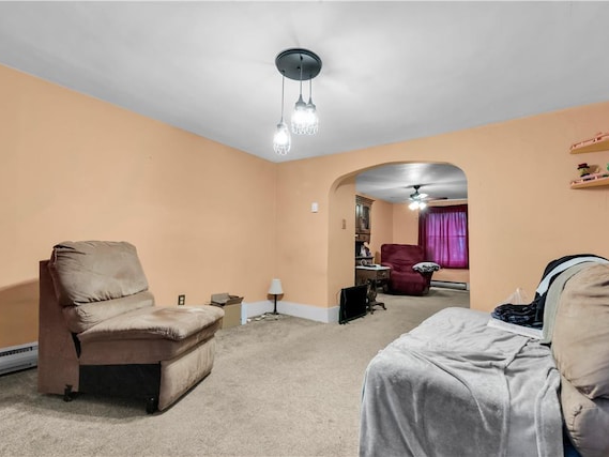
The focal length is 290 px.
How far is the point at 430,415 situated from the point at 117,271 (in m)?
2.17

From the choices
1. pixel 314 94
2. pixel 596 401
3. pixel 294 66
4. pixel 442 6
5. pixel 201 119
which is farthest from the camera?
pixel 201 119

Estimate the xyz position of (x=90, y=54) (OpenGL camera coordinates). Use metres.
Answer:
(-1.45, 1.18, -2.04)

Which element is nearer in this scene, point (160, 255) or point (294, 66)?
point (294, 66)

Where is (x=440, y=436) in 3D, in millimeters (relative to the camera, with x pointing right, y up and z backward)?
(473, -721, -994)

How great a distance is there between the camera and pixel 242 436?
5.03 feet

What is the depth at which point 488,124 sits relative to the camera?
2.92 meters

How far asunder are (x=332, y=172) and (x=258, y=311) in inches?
87.3

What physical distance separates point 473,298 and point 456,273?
4910 mm

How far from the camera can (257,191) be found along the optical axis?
427 centimetres

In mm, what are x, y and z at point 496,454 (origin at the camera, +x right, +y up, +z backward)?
(610, -718, -902)

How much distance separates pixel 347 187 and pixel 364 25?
2905 mm

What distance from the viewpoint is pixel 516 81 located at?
2.16 m

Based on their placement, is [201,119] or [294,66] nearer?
[294,66]

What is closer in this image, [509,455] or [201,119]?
[509,455]

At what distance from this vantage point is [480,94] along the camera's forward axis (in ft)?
7.75

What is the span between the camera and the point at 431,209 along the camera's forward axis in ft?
25.6

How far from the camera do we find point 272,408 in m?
1.78

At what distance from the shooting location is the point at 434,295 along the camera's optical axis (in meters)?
6.16

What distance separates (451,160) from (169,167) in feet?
10.1

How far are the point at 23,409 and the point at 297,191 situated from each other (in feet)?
11.2

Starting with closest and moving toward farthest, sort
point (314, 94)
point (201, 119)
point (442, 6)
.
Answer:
point (442, 6) < point (314, 94) < point (201, 119)

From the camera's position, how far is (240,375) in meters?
2.23
